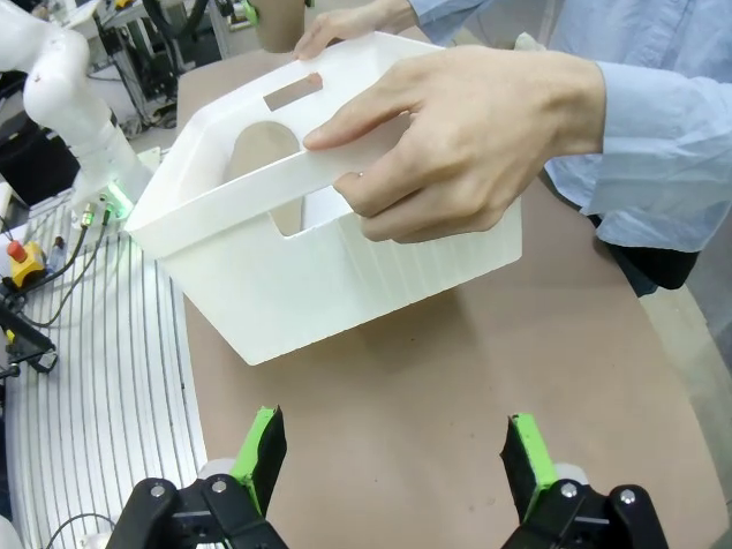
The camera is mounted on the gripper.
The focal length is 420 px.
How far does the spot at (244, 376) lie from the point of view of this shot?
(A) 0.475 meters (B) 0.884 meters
A

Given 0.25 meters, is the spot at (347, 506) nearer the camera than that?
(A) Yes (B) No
B

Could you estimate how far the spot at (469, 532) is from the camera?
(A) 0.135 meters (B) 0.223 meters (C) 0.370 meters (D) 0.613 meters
C

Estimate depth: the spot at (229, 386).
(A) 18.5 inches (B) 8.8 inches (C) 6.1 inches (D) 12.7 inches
A

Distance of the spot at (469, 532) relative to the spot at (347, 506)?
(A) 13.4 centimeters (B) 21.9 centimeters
A

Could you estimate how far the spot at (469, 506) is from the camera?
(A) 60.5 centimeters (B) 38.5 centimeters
B

